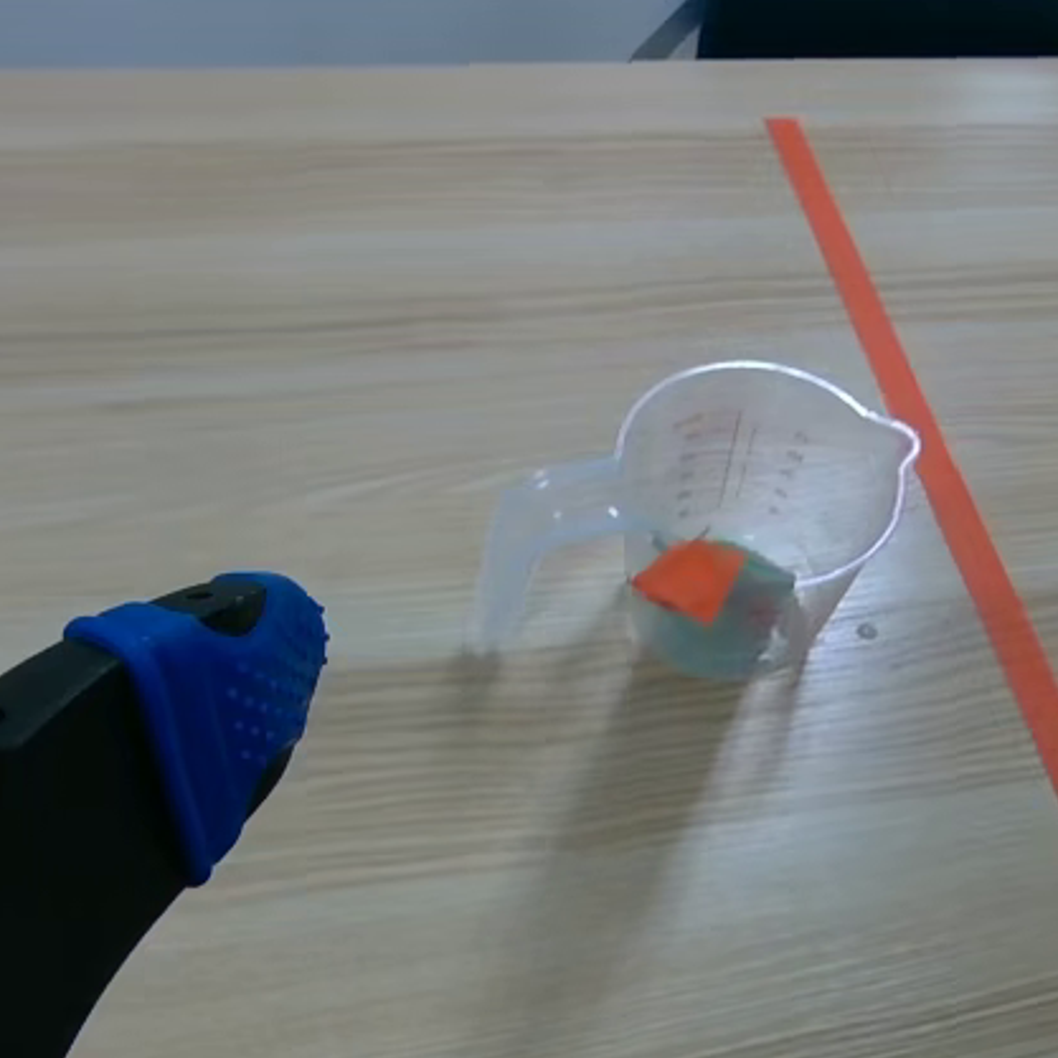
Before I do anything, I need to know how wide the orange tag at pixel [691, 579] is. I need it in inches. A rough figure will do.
1 inch

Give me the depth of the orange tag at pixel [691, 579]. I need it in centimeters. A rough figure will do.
30 centimeters

